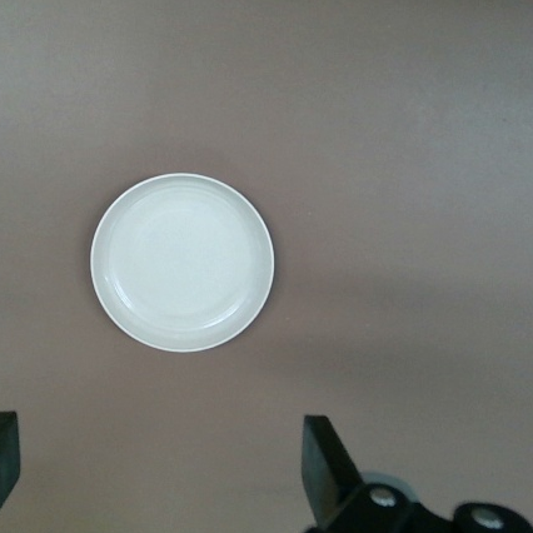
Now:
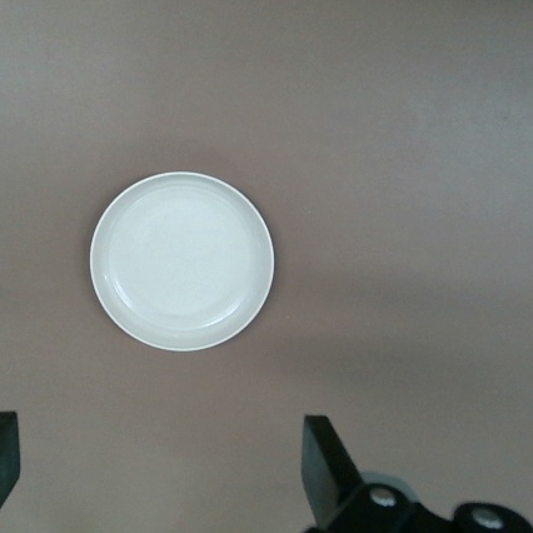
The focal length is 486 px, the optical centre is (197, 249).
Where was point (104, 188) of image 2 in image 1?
[105, 189]
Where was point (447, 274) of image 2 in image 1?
[446, 276]
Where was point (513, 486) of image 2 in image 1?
[512, 486]
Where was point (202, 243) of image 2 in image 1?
[202, 244]
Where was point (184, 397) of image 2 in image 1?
[184, 398]
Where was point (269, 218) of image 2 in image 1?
[269, 219]
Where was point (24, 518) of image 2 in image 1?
[24, 519]
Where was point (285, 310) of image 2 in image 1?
[286, 312]
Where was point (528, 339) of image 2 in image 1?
[527, 340]
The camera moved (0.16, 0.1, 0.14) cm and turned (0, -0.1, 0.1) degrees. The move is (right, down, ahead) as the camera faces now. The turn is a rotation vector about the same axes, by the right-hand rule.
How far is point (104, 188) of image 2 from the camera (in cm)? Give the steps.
Match in image 1: (105, 189)
Lens distortion: small
Without the rotation = (105, 189) rotated by (0, 0.1, -0.1) degrees = (106, 189)
Disparity in x = 106 − 104 = 2 px, too small to triangulate
Depth ≈ 53.4 cm
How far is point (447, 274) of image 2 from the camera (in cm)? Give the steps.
Match in image 1: (446, 276)
Lens distortion: small
Without the rotation = (446, 276) rotated by (0, 0.1, -0.1) degrees = (447, 276)
Disparity in y = 276 − 274 = 2 px, too small to triangulate
Depth ≈ 54.5 cm
